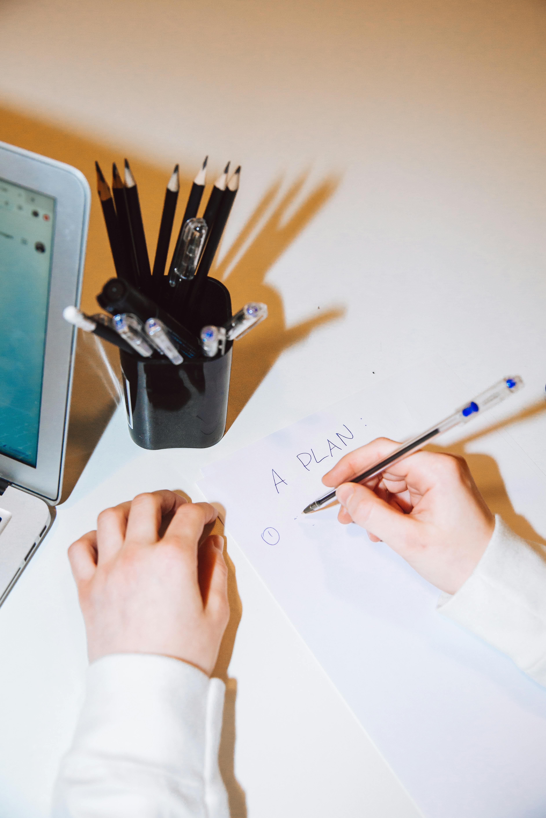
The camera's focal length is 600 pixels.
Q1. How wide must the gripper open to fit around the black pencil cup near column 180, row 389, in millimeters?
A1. 73 mm wide.

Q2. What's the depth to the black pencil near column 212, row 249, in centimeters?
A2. 33.3 cm from the camera.

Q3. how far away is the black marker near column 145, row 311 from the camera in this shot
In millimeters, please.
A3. About 298 mm from the camera.

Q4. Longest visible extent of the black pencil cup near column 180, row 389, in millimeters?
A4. close to 107 mm

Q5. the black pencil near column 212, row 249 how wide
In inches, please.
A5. Best guess: 0.3 in.

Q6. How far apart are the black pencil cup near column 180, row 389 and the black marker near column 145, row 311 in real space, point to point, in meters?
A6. About 0.065 m, straight-line.

